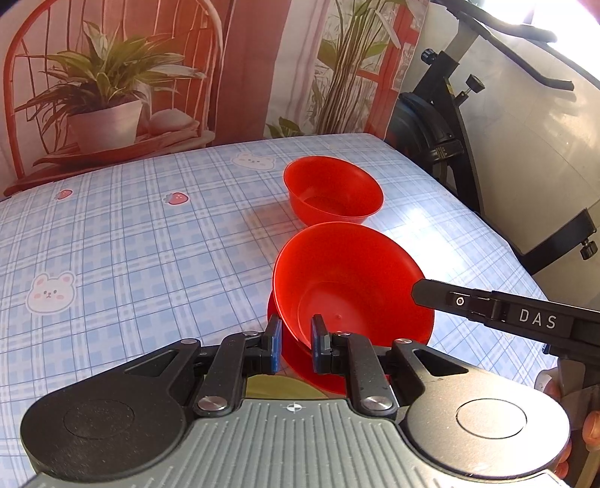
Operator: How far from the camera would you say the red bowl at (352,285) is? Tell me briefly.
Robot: Around 213mm.
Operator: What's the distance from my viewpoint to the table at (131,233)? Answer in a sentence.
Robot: I'd estimate 276mm.
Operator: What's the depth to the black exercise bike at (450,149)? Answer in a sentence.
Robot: It's about 681mm away.
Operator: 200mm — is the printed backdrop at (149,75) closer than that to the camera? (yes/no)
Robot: no
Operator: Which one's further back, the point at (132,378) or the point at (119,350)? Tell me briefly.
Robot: the point at (119,350)
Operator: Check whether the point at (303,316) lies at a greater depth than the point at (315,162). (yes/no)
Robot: no
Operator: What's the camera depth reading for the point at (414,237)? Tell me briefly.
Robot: About 360mm.
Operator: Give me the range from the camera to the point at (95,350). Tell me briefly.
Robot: 185mm.
